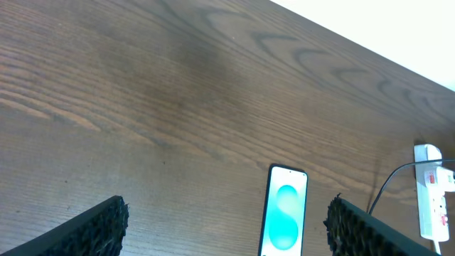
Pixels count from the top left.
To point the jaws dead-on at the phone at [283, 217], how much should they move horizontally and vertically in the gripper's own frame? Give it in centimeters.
It's 8.9 cm right and 22.7 cm down.
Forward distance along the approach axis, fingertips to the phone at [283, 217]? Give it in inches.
8.1 in in the pointing direction.
